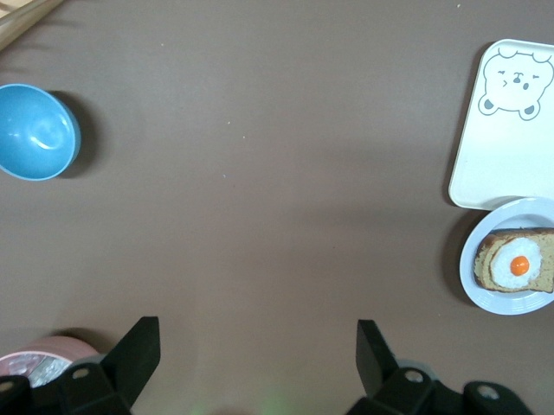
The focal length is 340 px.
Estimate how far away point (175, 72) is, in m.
0.51
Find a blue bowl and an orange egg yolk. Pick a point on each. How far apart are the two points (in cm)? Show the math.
Blue bowl: pixel (39, 127), depth ≈ 51.2 cm
Orange egg yolk: pixel (520, 263), depth ≈ 56.1 cm
Gap across the image ≈ 80.6 cm
Depth gap = 56.1 − 51.2 = 4.9 cm
Total distance = √(gap across the image² + depth gap²) = √(80.6² + 4.9²) = 80.7 cm
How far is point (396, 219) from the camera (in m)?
0.59
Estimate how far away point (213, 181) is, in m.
0.56
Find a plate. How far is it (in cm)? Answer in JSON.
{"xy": [528, 212], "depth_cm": 56.4}
